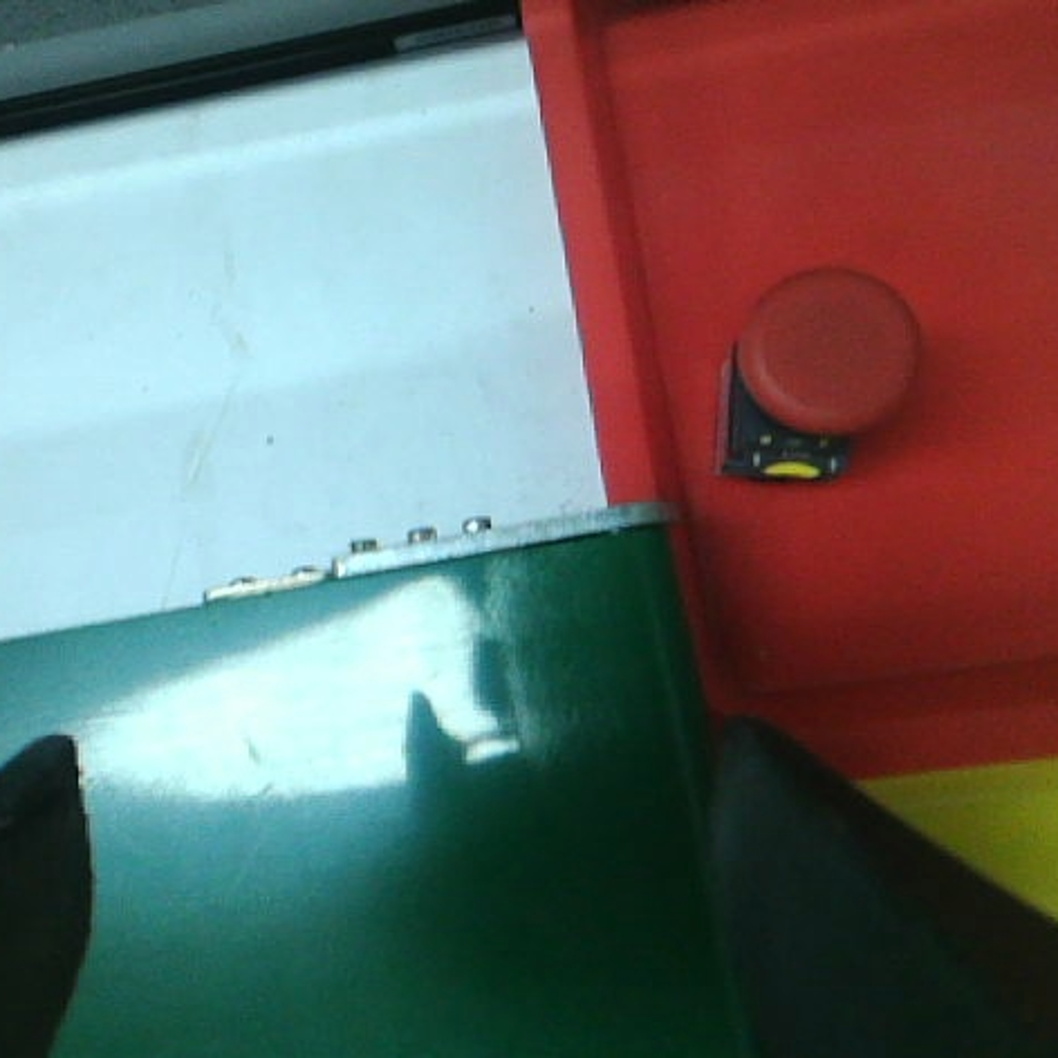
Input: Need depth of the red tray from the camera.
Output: 301 millimeters.
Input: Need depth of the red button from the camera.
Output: 245 millimeters.
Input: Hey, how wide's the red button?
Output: 36 millimeters.
